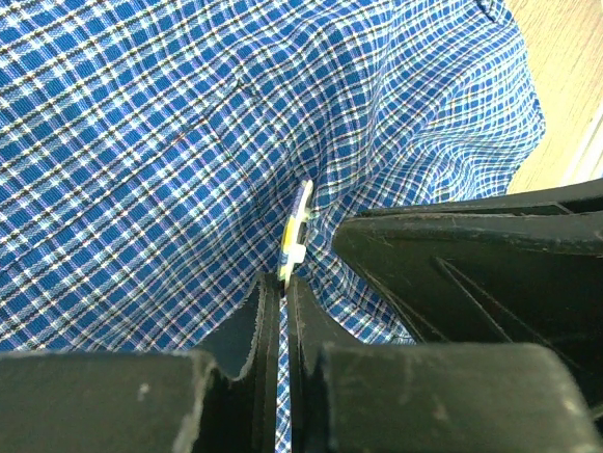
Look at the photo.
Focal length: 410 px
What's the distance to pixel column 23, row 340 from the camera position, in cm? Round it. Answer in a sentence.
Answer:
The distance from the camera to pixel column 23, row 340 is 10 centimeters.
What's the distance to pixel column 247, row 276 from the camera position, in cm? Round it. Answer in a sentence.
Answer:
The distance from the camera to pixel column 247, row 276 is 14 centimeters.
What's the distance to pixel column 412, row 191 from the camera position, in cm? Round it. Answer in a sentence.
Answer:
The distance from the camera to pixel column 412, row 191 is 17 centimeters.
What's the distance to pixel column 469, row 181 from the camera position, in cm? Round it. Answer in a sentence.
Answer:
The distance from the camera to pixel column 469, row 181 is 20 centimeters.
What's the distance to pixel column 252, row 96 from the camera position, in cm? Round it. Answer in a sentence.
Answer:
The distance from the camera to pixel column 252, row 96 is 13 centimeters.
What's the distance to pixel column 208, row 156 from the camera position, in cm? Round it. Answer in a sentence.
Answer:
The distance from the camera to pixel column 208, row 156 is 13 centimeters.
